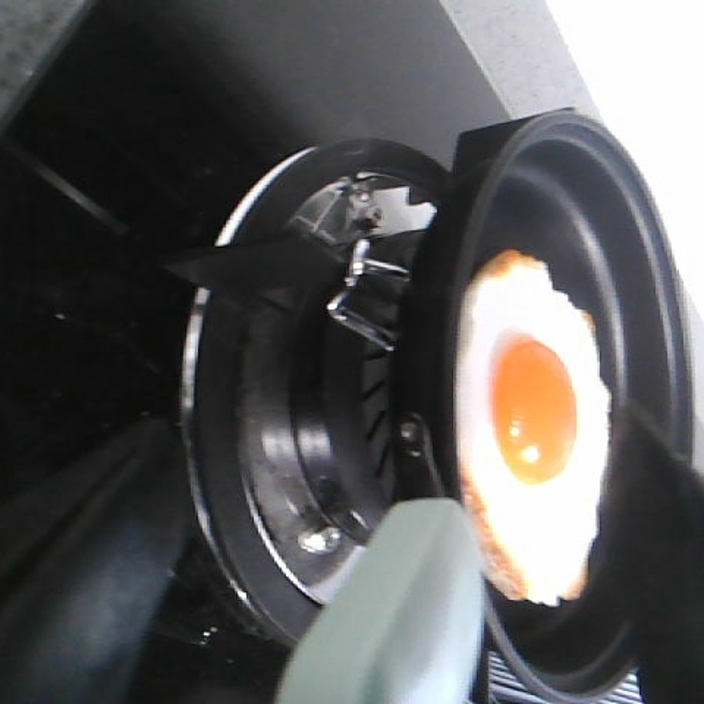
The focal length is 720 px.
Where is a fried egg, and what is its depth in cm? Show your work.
Position in the image: (533, 396)
Endpoints: (532, 257), (532, 600)
Size in the image = 600 - 257 = 343 px
Real size: about 9.9 cm
Depth = focal length * real size / size in the image = 720 * 9.9 / 343 = 20.8 cm
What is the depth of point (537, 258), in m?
0.244
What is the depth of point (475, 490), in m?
0.187
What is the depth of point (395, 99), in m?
0.290
